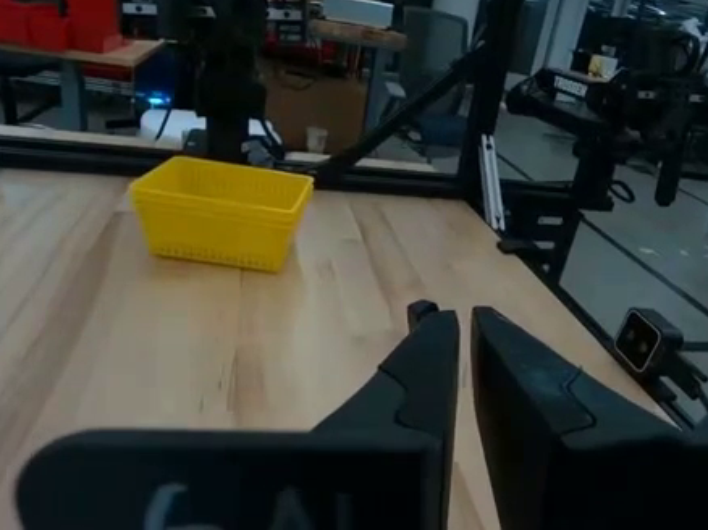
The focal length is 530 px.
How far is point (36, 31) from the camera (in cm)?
177.2
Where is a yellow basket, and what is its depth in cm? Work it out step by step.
Position in the image: (220, 209)
Edges: (133, 200), (296, 225)
Size in the image = √((296 - 133)² + (225 - 200)²) = 165 px
True size ≈ 14.8 cm
Depth = focal length · true size / size in the image = 530 · 14.8 / 165 = 47.5 cm
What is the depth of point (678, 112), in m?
0.676
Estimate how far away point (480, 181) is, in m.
0.811
